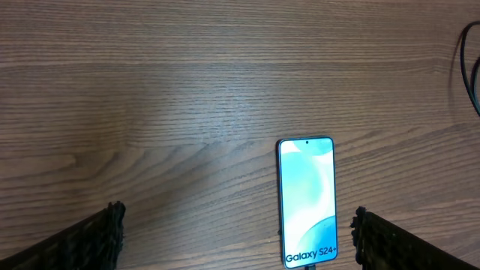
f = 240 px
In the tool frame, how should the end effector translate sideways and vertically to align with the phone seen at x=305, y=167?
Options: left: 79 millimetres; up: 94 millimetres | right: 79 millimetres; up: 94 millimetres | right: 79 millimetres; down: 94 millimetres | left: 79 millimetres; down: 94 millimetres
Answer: right: 79 millimetres; down: 94 millimetres
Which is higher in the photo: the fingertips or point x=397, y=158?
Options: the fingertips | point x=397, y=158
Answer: point x=397, y=158
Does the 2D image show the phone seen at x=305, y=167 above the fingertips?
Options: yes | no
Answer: yes
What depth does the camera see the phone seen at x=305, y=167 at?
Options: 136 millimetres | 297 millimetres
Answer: 297 millimetres
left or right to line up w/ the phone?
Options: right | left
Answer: right
